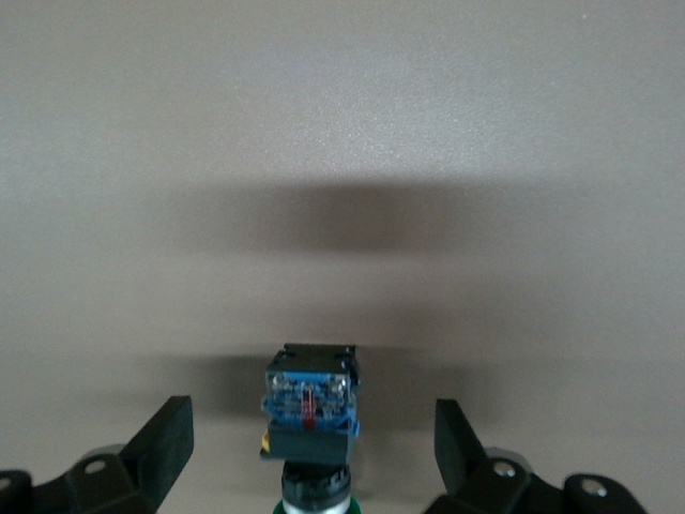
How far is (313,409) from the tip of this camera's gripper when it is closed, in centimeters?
1.2

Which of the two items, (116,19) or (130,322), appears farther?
(130,322)

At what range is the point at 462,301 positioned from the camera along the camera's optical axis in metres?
0.171

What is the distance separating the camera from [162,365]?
0.191 metres

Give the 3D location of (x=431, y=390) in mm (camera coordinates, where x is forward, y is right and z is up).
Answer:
(179, 38, -57)

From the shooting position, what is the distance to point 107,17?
164 mm

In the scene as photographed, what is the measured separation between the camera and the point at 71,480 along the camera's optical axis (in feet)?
0.331

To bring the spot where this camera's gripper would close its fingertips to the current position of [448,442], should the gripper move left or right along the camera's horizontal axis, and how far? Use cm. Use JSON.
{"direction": "right", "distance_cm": 4.3}

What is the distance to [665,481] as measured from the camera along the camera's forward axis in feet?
0.577

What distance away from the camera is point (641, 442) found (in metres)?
0.174

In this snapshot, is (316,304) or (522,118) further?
(316,304)

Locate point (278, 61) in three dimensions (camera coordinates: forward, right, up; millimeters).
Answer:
(161, -26, 77)

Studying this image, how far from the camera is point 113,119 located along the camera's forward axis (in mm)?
172

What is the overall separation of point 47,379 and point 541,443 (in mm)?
232

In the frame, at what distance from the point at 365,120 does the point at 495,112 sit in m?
0.049

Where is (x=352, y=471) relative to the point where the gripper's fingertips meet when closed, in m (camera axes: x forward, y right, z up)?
(0.027, 0.014, -0.039)

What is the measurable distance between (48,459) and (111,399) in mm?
52

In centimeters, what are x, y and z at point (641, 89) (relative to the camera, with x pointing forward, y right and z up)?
(14.9, 10.8, 6.2)

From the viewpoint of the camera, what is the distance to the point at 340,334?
0.586 ft

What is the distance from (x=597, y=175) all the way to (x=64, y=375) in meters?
0.251

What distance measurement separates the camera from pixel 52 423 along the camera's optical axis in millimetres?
203

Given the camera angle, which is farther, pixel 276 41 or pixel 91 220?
pixel 91 220

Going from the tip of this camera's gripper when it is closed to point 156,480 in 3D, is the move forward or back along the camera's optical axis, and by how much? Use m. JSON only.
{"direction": "back", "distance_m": 0.043}

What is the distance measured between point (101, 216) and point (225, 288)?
0.207 feet

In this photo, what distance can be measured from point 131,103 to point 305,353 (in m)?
0.126
